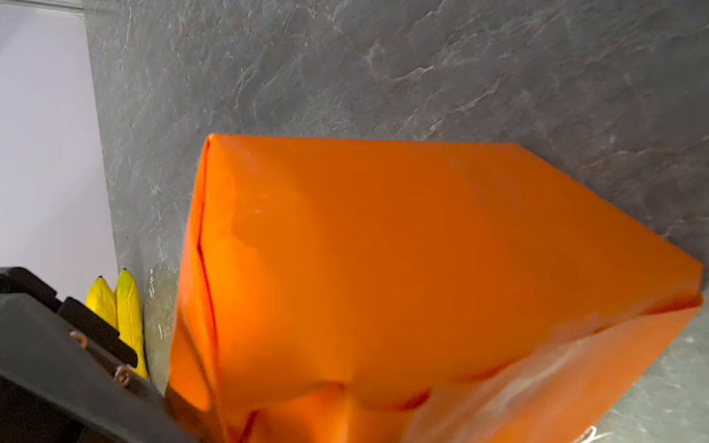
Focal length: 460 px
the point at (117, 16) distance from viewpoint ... 53.7 centimeters.
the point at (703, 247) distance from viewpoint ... 15.6 centimeters.
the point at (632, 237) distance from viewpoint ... 15.4 centimeters.
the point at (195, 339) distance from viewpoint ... 10.9 centimeters.
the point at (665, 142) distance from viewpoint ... 16.0 centimeters.
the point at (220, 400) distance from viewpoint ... 10.0 centimeters.
